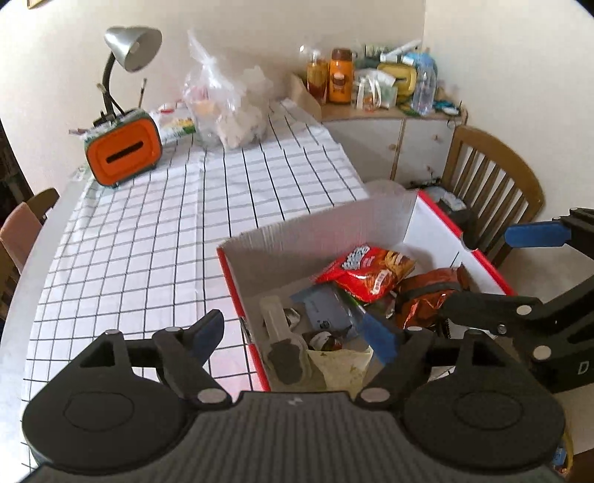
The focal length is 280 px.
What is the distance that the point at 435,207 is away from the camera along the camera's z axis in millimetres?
328

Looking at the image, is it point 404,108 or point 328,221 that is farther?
point 404,108

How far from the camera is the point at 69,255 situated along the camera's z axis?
431 mm

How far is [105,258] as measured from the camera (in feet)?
1.403

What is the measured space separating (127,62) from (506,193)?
1200mm

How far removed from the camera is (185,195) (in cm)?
53.8

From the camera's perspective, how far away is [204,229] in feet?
1.535

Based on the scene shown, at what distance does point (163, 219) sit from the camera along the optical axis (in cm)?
49.1

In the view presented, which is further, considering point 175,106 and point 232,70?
point 175,106

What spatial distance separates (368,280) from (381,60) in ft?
3.061

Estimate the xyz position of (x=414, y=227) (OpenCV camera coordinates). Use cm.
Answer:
(17.9, -3.0, 38.7)

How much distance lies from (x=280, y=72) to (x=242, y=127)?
0.456 metres

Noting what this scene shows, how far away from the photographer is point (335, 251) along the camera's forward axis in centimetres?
37.7

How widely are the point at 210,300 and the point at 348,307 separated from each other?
189mm

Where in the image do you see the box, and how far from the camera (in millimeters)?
(319, 226), 335 millimeters

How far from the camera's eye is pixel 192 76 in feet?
1.696

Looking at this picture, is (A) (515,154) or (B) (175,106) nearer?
(A) (515,154)

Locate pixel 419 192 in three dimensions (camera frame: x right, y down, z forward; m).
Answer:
(0.173, -0.076, 0.350)
